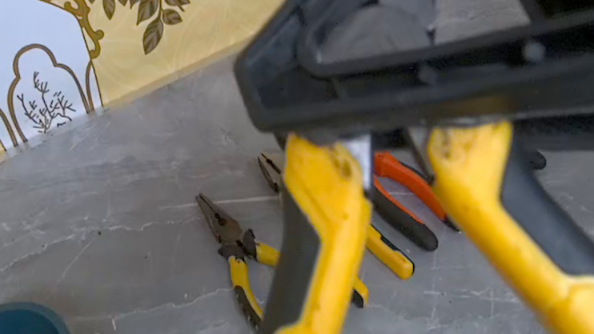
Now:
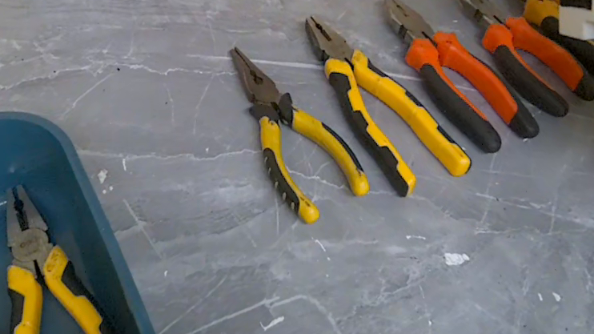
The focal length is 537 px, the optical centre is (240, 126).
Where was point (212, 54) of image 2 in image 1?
[180, 203]
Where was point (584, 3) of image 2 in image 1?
moved
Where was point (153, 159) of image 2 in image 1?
[139, 314]
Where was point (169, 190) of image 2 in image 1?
out of view
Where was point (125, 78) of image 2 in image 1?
[106, 241]
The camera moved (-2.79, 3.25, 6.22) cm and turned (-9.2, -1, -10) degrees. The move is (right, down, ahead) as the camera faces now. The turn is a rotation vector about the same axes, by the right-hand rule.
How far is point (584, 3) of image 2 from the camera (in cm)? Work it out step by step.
Same point in image 1: it moved, so can't triangulate
Estimated depth ~ 33.0 cm
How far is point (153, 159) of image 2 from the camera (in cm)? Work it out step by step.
Same point in image 1: (139, 314)
Lens distortion: small, but non-square pixels can throw off triangulation
Estimated depth ~ 37.8 cm
